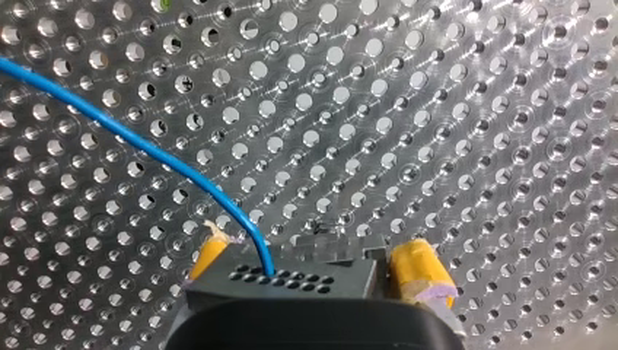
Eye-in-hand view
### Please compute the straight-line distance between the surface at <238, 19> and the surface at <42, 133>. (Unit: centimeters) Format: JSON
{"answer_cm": 13}

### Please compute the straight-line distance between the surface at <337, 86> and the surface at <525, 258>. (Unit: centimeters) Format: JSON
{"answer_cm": 15}

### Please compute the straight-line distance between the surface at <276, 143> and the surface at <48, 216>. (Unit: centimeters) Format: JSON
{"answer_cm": 14}

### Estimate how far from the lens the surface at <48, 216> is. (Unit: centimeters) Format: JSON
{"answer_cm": 26}

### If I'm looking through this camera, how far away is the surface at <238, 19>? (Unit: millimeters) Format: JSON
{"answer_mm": 221}

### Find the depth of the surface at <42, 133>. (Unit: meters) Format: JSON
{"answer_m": 0.24}

